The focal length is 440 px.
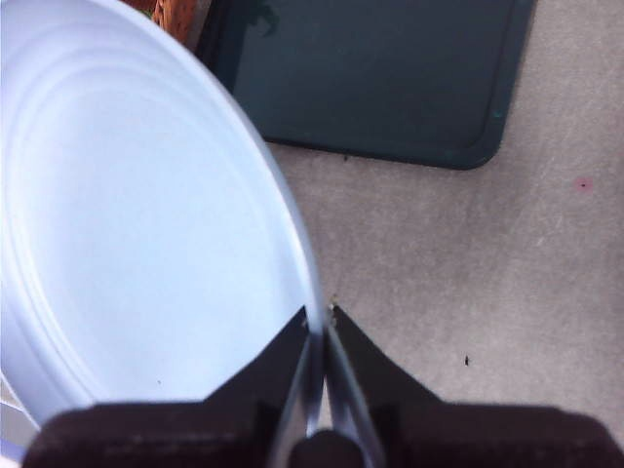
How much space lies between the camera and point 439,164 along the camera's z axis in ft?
1.013

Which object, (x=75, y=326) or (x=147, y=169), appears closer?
(x=147, y=169)

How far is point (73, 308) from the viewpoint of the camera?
208mm

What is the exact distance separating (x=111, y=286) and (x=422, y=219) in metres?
0.202

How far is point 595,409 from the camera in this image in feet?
0.833

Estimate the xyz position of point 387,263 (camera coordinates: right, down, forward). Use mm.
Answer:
(48, 22, 310)

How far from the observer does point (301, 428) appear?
0.347ft

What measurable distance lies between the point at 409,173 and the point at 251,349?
0.199 metres

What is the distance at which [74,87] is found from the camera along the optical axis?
0.167m

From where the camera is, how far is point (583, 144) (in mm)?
285

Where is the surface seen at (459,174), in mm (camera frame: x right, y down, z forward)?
(97, -41, 306)

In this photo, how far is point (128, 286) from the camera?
191mm

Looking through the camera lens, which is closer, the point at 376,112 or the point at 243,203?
the point at 243,203

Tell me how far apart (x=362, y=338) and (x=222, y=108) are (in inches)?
2.64

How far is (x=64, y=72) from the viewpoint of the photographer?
0.165 m

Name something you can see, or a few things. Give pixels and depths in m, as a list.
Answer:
- plate [128,224]: 0.181 m

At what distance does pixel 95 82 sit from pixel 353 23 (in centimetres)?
24.7

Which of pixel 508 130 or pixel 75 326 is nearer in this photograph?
pixel 75 326
